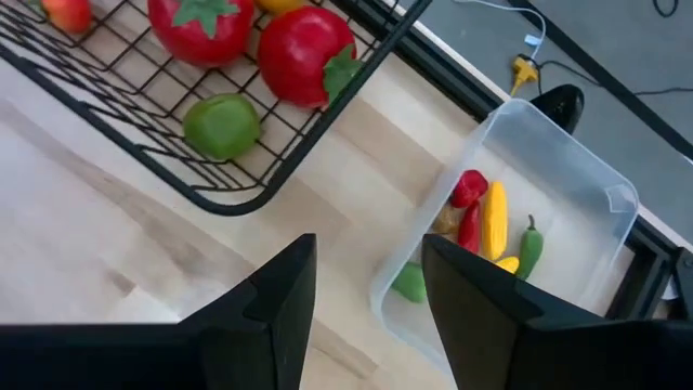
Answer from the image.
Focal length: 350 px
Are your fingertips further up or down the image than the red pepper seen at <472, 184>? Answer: In the image, the fingertips appear further down.
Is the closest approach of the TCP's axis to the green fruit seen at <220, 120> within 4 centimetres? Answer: nope
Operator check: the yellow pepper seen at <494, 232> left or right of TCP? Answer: It's right for the yellow pepper seen at <494, 232>.
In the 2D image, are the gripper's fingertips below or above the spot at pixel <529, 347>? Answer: The gripper's fingertips appear above the spot at pixel <529, 347> in the 2D image.
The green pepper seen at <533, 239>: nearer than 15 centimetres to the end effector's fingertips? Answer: nope
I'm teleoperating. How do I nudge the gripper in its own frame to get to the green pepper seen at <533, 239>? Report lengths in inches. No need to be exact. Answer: Measured from the fingertips in the gripper frame, the green pepper seen at <533, 239> lies 6 inches to the right, 3 inches down and 6 inches forward.
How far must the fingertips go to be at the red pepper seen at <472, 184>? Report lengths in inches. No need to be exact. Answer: About 8 inches straight-line.
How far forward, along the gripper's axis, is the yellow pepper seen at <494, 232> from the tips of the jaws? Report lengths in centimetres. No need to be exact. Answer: Looks like 16 centimetres.
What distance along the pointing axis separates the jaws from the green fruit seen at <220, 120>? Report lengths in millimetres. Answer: The green fruit seen at <220, 120>: 139 millimetres.
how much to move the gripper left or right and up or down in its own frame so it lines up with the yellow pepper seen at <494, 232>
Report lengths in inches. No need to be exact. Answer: Shift 4 inches to the right and 3 inches down.
